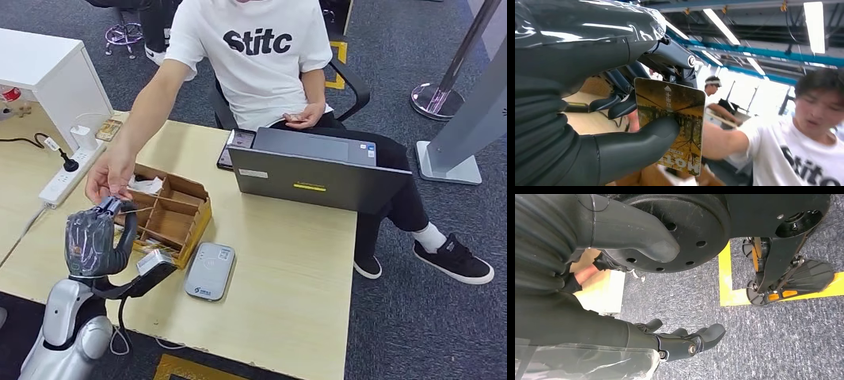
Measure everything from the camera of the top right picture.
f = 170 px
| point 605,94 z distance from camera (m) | 1.131 |
